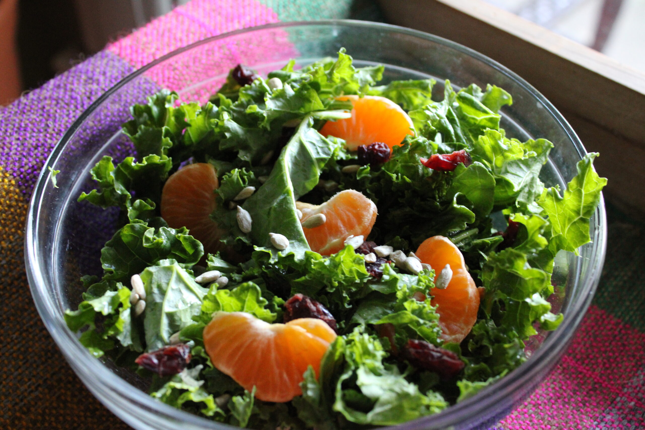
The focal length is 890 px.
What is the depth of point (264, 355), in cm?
27.9
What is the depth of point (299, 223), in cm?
32.5
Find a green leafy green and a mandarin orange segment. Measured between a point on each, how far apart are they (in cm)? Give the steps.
Green leafy green: pixel (289, 189), depth ≈ 33.4 cm
Mandarin orange segment: pixel (266, 351), depth ≈ 27.9 cm
Offset across the image ≈ 5.3 cm
Depth offset = 33.4 - 27.9 = 5.5 cm
Straight-line distance = √(offset across the image² + depth offset²) = √(5.3² + 5.5²) = 7.6 cm
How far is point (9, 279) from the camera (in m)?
0.354
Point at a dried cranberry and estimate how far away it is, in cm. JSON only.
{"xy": [432, 358], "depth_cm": 28.7}
